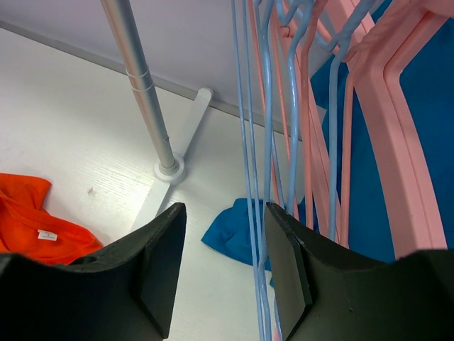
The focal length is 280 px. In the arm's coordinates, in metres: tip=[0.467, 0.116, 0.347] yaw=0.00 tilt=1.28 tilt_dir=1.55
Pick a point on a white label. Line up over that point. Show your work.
White label: pixel (45, 234)
Going straight down, the gripper lands at: (217, 267)
Error right in the image: about -0.276 m
Error up in the image: about 0.044 m
Image right, in the arm's axes = (cos(yaw), sin(yaw)) = (cos(0.00), sin(0.00)) = (1.000, 0.000)
Image up, in the arm's axes = (-sin(yaw), cos(yaw)) = (0.000, 1.000)
Move = error right * image right + error up * image up = -0.276 * (1.000, 0.000) + 0.044 * (0.000, 1.000) = (-0.276, 0.044) m
New position = tip + move = (0.467, 0.116) + (-0.276, 0.044) = (0.191, 0.160) m
Length of the move = sqrt((-0.276)^2 + 0.044^2) = 0.279 m
Lined up before the move (within 0.02 m)? 0.279 >= 0.02, so no
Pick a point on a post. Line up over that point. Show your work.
Post: pixel (118, 11)
Going straight down, the gripper lands at: (217, 267)
Error right in the image: about -0.077 m
Error up in the image: about 0.146 m
Image right, in the arm's axes = (cos(yaw), sin(yaw)) = (cos(0.00), sin(0.00)) = (1.000, 0.000)
Image up, in the arm's axes = (-sin(yaw), cos(yaw)) = (0.000, 1.000)
Move = error right * image right + error up * image up = -0.077 * (1.000, 0.000) + 0.146 * (0.000, 1.000) = (-0.077, 0.146) m
New position = tip + move = (0.467, 0.116) + (-0.077, 0.146) = (0.390, 0.262) m
Length of the move = sqrt((-0.077)^2 + 0.146^2) = 0.165 m
Lined up before the move (within 0.02 m)? 0.165 >= 0.02, so no
